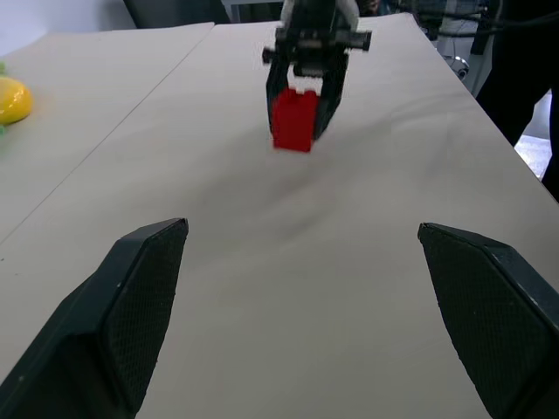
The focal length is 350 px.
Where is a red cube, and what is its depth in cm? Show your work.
Pixel: (293, 120)
Opposite edges: (288, 149), (297, 91)
Size in the image = sqrt((297 - 288)^2 + (149 - 91)^2) = 59 px
Actual size: about 4.6 cm
Distance = focal length * actual size / size in the image = 350 * 4.6 / 59 = 27.3 cm
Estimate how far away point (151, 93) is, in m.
0.479
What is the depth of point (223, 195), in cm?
27.7
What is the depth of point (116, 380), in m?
0.061
